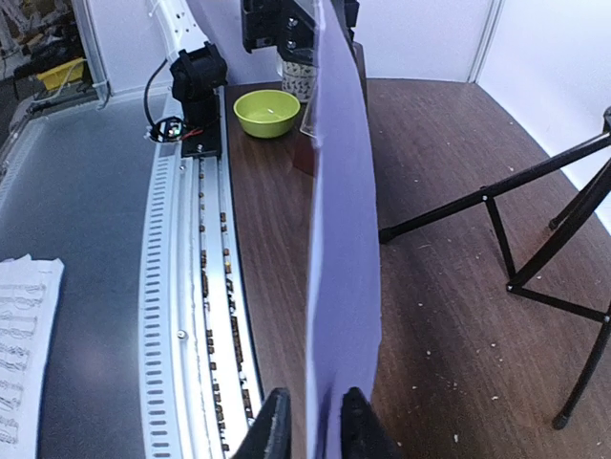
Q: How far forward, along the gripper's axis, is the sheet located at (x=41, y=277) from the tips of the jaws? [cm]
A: about 21.5 cm
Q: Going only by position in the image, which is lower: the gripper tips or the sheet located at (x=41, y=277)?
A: the gripper tips
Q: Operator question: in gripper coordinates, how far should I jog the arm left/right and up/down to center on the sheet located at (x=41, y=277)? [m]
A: left by 0.372 m, down by 0.111 m
